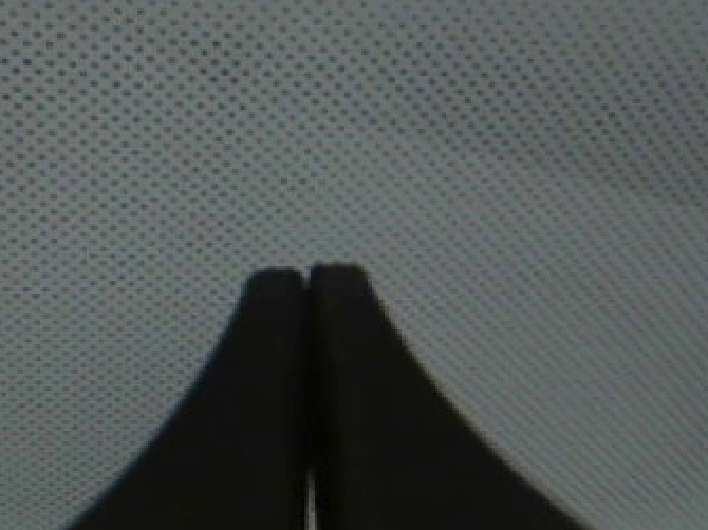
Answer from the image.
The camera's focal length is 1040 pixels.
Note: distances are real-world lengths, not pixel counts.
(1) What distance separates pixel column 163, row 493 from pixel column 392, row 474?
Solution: 1.7 cm.
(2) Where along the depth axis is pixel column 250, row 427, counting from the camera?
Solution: 8.6 cm.
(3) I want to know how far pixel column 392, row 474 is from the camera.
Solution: 8.0 cm.
